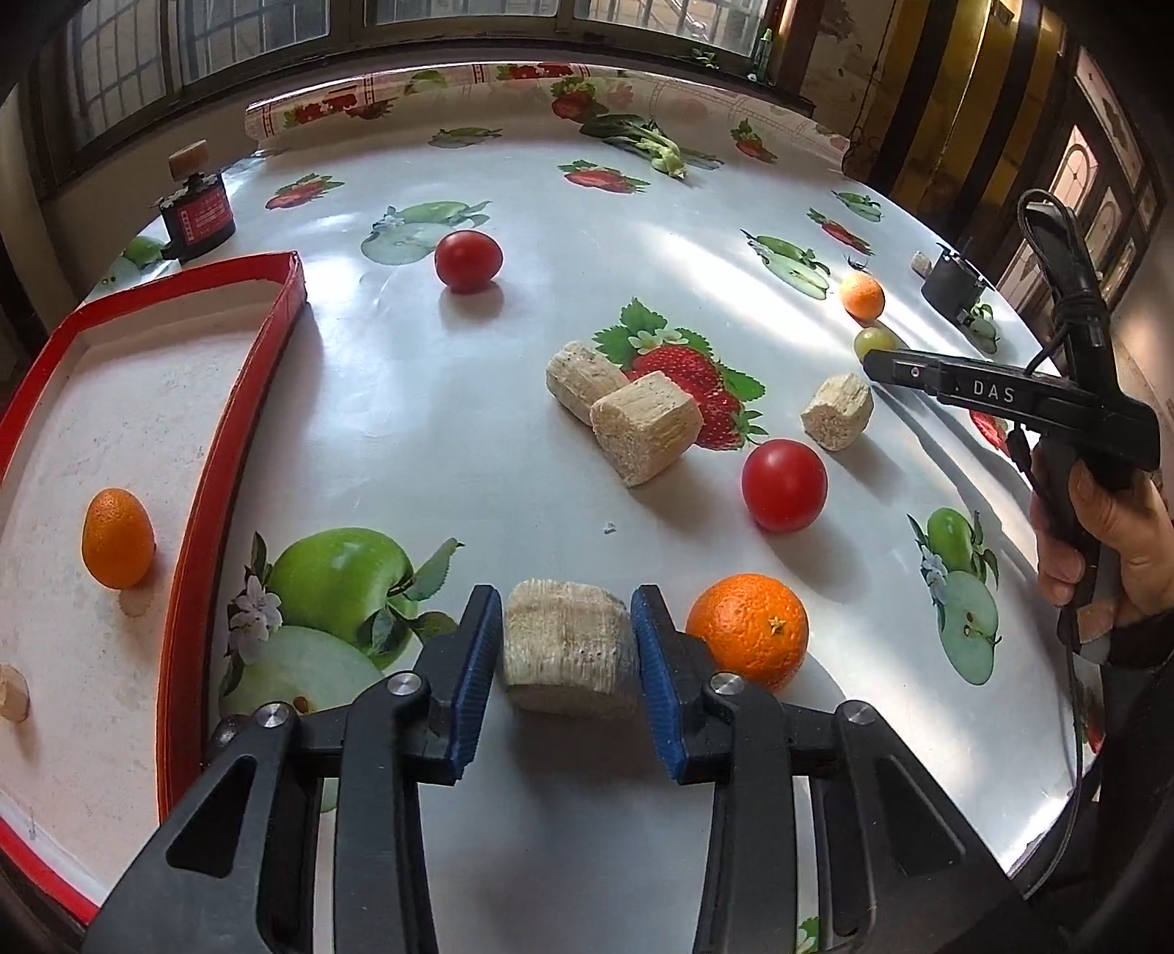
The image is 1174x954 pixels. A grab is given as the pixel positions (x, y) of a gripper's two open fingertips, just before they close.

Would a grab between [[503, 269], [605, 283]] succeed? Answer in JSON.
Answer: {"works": false, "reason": "finger_hits_object"}

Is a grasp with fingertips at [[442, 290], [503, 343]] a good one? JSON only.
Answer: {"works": false, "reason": "finger_hits_object"}

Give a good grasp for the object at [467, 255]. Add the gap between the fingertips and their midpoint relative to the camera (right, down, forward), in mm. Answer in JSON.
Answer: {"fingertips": [[425, 273], [514, 272]], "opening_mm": 46, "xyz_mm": [-49, -107, 210]}

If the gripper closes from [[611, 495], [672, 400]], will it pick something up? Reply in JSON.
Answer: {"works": true}

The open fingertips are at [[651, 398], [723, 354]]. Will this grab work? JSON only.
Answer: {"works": false, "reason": "finger_hits_object"}

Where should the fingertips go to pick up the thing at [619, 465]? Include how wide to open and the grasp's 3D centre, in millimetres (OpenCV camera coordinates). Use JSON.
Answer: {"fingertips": [[596, 525], [673, 377]], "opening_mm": 79, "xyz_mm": [27, -15, 161]}

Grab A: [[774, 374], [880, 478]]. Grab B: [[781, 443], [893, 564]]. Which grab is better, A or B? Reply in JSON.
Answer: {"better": "A", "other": "misses"}

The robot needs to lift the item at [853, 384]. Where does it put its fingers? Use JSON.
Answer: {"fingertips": [[795, 385], [874, 446]]}

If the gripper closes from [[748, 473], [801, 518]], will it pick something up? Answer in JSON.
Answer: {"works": false, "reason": "too_narrow"}

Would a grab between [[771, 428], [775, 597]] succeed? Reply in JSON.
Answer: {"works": true}

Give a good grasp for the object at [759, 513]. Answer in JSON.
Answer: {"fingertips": [[718, 448], [823, 552]]}

